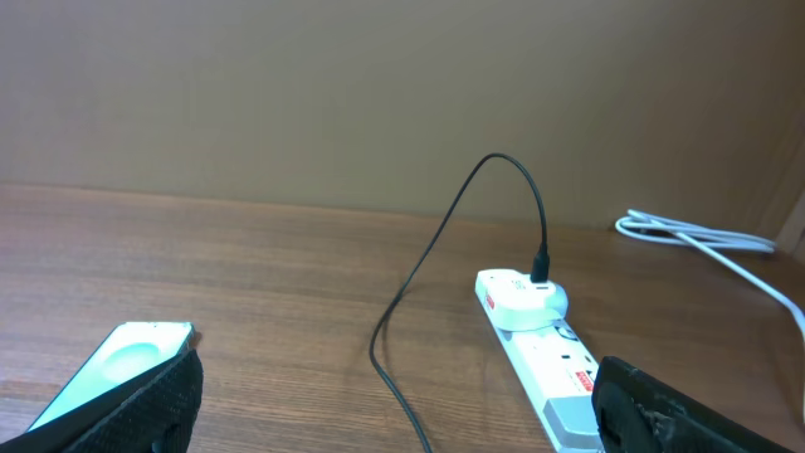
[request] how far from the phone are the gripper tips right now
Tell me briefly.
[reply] Something like 332mm.
